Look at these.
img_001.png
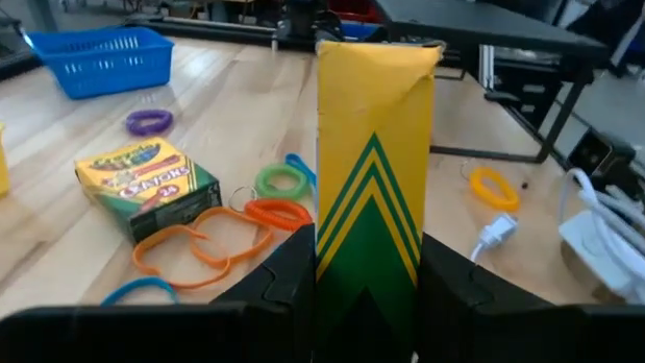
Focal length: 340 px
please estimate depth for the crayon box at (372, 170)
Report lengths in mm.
around 72 millimeters
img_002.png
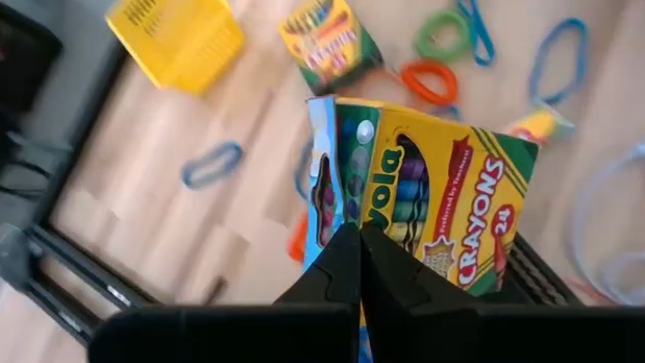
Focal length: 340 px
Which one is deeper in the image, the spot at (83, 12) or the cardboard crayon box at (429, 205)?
the spot at (83, 12)
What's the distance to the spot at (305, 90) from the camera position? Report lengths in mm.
around 353 millimeters
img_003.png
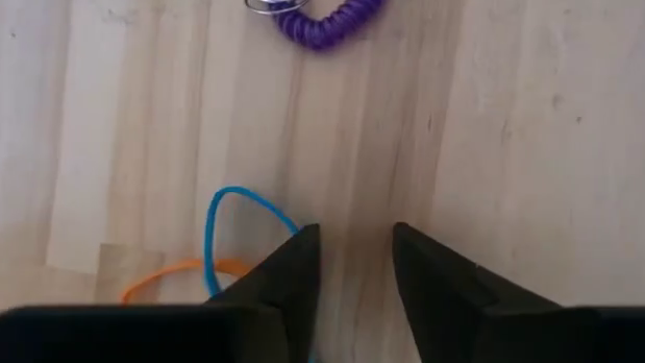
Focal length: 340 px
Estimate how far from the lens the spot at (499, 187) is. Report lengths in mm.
around 95 millimeters
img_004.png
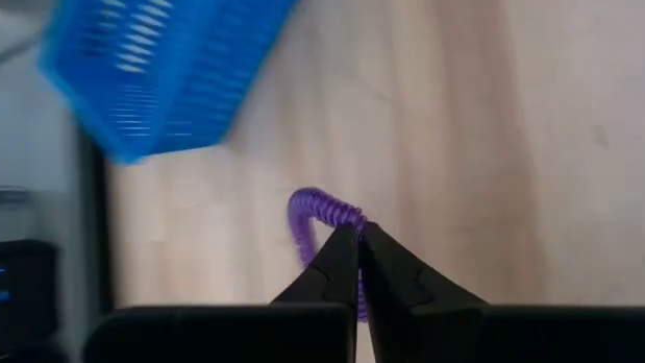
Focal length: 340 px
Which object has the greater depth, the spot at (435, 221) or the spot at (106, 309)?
the spot at (106, 309)
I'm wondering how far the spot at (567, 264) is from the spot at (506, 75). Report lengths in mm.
around 77 millimeters
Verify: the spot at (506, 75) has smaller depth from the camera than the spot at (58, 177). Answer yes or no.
yes
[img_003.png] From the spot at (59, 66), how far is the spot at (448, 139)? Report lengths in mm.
around 136 millimeters
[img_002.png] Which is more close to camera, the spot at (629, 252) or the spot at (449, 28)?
the spot at (629, 252)
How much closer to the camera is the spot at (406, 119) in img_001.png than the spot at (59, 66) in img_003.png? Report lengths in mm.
50 millimeters
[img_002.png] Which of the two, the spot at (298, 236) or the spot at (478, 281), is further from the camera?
the spot at (298, 236)
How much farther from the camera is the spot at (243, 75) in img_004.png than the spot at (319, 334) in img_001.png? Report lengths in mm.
107 millimeters
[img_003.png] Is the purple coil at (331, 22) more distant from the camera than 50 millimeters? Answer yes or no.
yes
